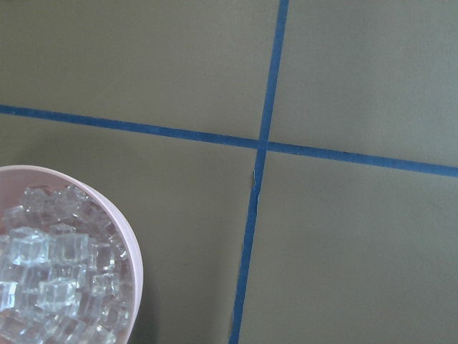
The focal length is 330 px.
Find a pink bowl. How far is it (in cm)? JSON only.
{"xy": [18, 177], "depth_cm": 29.3}
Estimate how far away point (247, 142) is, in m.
0.361
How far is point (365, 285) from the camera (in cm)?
34.3
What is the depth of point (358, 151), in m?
0.351
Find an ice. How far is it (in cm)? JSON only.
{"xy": [56, 295], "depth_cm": 30.8}
